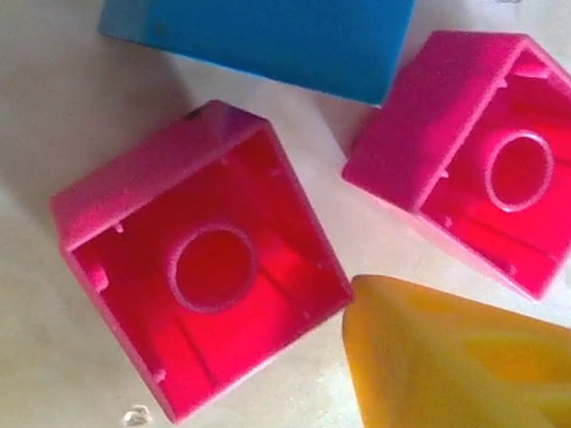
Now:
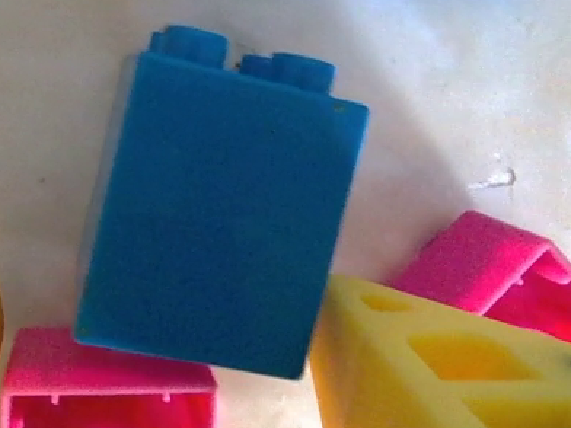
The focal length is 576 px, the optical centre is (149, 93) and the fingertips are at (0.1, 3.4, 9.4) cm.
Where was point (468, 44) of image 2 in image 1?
out of view
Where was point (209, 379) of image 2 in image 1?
[261, 119]
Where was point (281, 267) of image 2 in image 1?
out of view
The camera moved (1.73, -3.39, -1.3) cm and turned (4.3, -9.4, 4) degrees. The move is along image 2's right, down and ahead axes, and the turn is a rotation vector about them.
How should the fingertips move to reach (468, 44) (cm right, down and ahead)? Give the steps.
In image 1: out of view, so can't triangulate
Depth by eye ≈ 11.0 cm
Right of the camera = (x - centre x) * depth / focal length = (468 - 149) * 11.0 / 576 = 6.1 cm
Down from the camera = (y - centre y) * depth / focal length = (44 - 93) * 11.0 / 576 = -0.9 cm
Offset = (right, down, depth) - fingertips = (6.1, -0.9, 11.0) - (0.1, 3.4, 9.4) = (6.0, -4.3, 1.6) cm
Between the fingers? no
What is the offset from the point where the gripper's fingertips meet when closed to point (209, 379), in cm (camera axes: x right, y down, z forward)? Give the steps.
In image 1: (261, 119)
Lens distortion: small
Without the rotation = (261, 119) rotated by (-4.3, 9.4, -4) degrees = (367, 153)
Shift in y = 153 - 379 = -226 px
Pixels from centre = 153 - 93 = 60 px
Depth = (focal length * move down - pixels from centre * move ahead) / shift = (576 * (-3.39) - 60 * (-1.3)) / (-226) = (-1952.64 - (-78)) / (-226) = -1874.64 / (-226) = 8.3 cm
Right of the camera = (x - centre x) * depth / focal length = (209 - 149) * 8.3 / 576 = 0.9 cm
Down from the camera = (y - centre y) * depth / focal length = (379 - 93) * 8.3 / 576 = 4.1 cm
Offset = (right, down, depth) - fingertips = (0.9, 4.1, 8.3) - (0.1, 3.4, 9.4) = (0.8, 0.7, -1.1) cm
Between the fingers? yes
